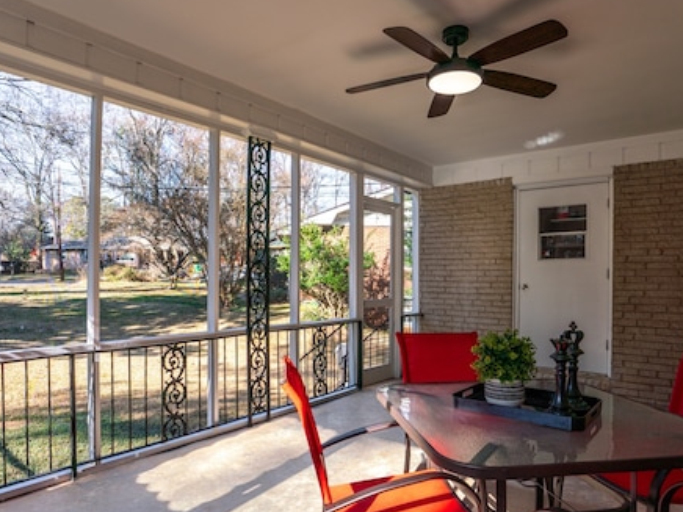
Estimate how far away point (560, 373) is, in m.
1.85
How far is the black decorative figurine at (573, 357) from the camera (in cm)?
188.0
